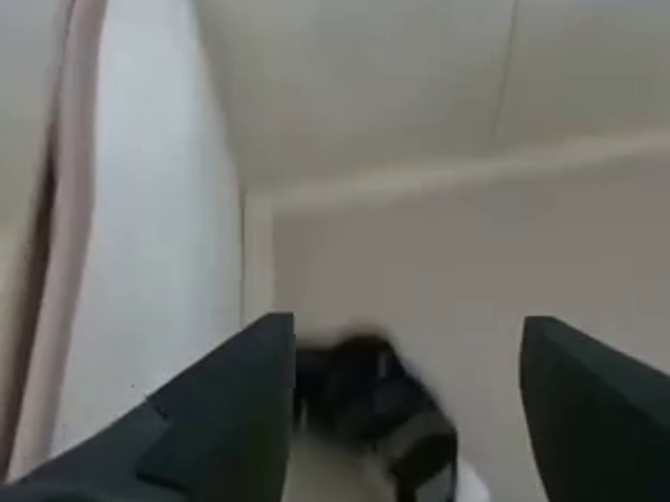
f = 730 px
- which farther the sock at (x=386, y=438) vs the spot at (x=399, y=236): spot at (x=399, y=236)
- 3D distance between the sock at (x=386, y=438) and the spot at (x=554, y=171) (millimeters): 180
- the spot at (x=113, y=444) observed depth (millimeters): 67
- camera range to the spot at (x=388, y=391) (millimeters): 288
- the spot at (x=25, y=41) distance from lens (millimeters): 299
